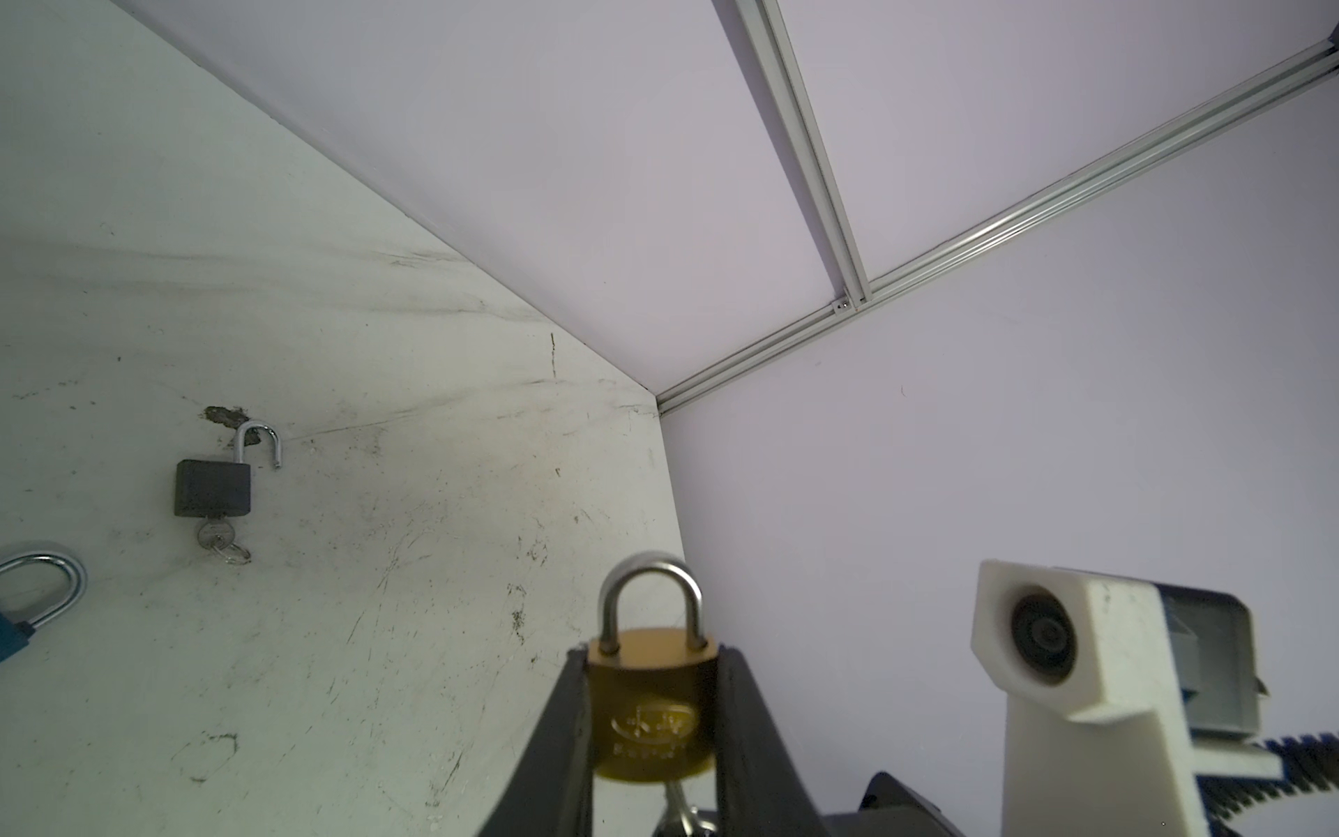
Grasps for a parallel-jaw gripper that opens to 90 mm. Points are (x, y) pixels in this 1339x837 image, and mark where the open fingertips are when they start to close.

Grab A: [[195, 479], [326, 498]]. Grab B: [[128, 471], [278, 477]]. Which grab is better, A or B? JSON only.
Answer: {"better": "B", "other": "finger_hits_object"}

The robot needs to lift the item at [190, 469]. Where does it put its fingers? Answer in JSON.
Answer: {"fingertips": [[145, 472], [266, 480]]}

